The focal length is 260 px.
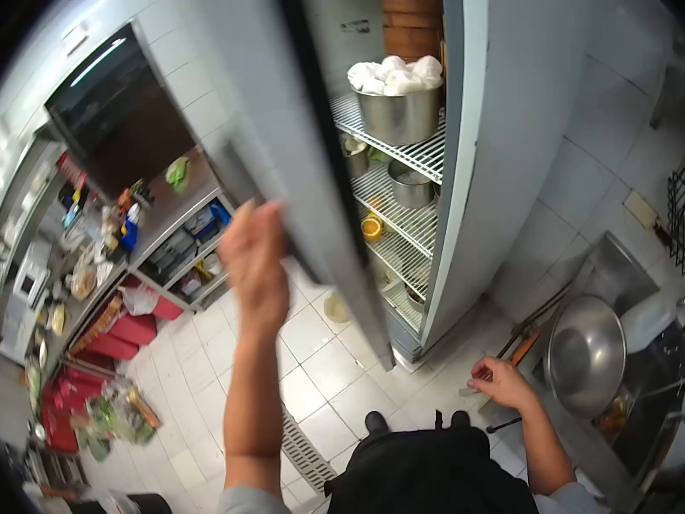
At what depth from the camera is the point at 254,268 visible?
195mm

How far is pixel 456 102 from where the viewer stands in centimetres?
20.3

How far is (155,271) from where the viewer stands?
4.567ft

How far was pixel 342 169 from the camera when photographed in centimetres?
17.3

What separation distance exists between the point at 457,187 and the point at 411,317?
83.2 centimetres

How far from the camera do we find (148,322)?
1.715 m

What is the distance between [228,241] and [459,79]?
0.808ft

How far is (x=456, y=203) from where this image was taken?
31.2cm

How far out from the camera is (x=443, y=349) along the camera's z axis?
1.309 metres

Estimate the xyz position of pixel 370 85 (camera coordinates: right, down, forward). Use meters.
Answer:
(0.037, -0.262, 0.337)

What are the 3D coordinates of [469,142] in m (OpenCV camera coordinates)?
(0.127, -0.118, 0.227)

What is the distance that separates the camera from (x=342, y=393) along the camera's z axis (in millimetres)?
1364

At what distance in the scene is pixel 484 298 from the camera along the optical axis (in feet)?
4.189

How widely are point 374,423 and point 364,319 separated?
112.9 cm

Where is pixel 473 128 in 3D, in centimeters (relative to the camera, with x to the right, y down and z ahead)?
(12.5, -12.8, 21.1)

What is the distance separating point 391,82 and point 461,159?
0.567ft
